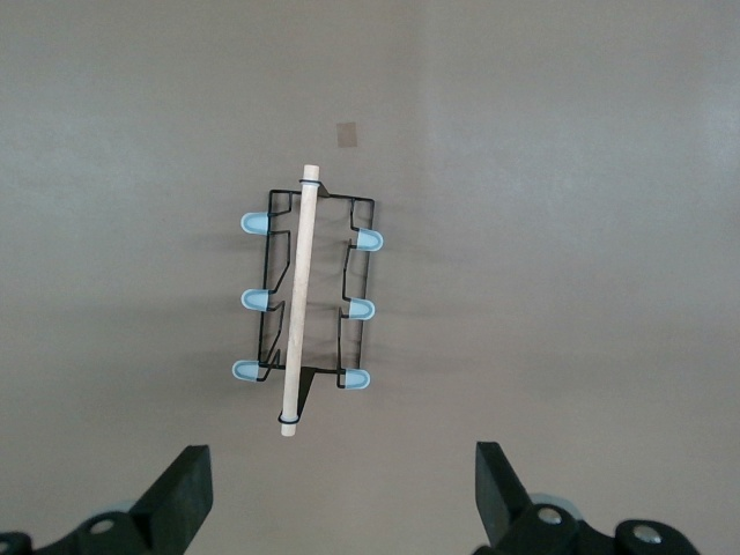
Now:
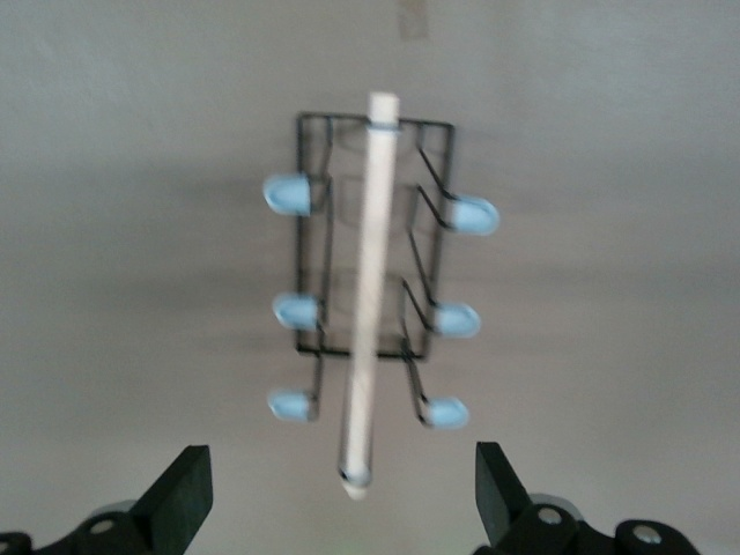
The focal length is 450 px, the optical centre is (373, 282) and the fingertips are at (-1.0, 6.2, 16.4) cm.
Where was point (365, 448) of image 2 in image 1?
[294, 393]
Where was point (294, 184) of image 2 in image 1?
[260, 216]
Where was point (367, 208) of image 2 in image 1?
[299, 228]
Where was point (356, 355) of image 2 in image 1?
[290, 321]
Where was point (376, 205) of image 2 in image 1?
[304, 225]
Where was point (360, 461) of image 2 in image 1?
[290, 405]
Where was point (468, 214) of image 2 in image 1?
[366, 238]
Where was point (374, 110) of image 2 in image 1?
[305, 173]
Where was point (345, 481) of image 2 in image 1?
[281, 424]
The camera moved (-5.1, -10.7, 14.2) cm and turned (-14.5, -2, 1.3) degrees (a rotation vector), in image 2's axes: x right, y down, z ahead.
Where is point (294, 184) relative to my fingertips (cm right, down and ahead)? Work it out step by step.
In image 1: (260, 216)
Lens distortion: small
Corrected for the turn = (260, 216) rotated by (14.5, 2, -1.3) degrees = (266, 96)
Disparity in y = 96 - 184 = -88 px
Pixels from centre = 96 - 282 = -186 px
Depth = (focal length × move down - pixels from centre × move ahead) / disparity = (450 × (-10.7) - (-186) × 14.2) / (-88) = (-4815 - (-2641.2)) / (-88) = -2173.8 / (-88) = 24.7 cm
Right of the camera = (x - centre x) × depth / focal length = (294 - 373) × 24.7 / 450 = -4.3 cm
Down from the camera = (y - centre y) × depth / focal length = (184 - 282) × 24.7 / 450 = -5.4 cm
Offset = (right, down, depth) - fingertips = (-4.3, -5.4, 24.7) - (-1.0, 6.2, 16.4) = (-3.3, -11.6, 8.3) cm
If I closed now, would that point be between the fingertips? no
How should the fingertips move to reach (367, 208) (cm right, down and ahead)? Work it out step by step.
In image 1: (299, 228)
Lens distortion: small
Corrected for the turn = (299, 228) rotated by (14.5, 2, -1.3) degrees = (308, 108)
Disparity in y = 108 - 208 = -100 px
Pixels from centre = 108 - 282 = -174 px
Depth = (focal length × move down - pixels from centre × move ahead) / disparity = (450 × (-10.7) - (-174) × 14.2) / (-100) = (-4815 - (-2470.8)) / (-100) = -2344.2 / (-100) = 23.4 cm
Right of the camera = (x - centre x) × depth / focal length = (367 - 373) × 23.4 / 450 = -0.3 cm
Down from the camera = (y - centre y) × depth / focal length = (208 - 282) × 23.4 / 450 = -3.8 cm
Offset = (right, down, depth) - fingertips = (-0.3, -3.8, 23.4) - (-1.0, 6.2, 16.4) = (0.7, -10.0, 7.0) cm
If I closed now, would that point be between the fingertips? no
